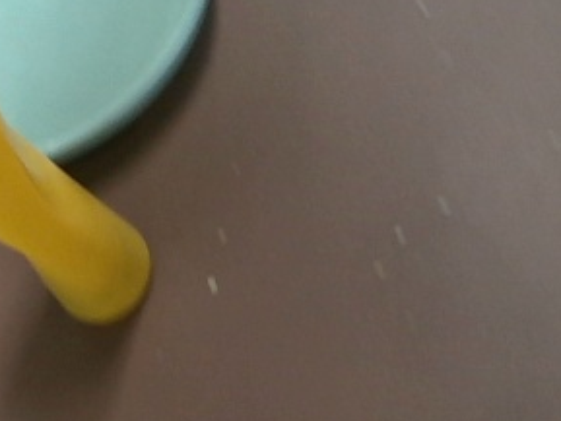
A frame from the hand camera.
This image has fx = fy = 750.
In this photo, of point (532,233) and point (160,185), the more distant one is point (160,185).
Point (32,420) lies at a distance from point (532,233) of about 21.2 cm.
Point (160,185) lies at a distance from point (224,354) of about 8.8 cm.
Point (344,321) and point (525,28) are 14.2 cm apart.
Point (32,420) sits 30.4 cm from the camera.
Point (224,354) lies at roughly 29.8 cm from the camera.
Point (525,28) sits 33.3 cm from the camera.
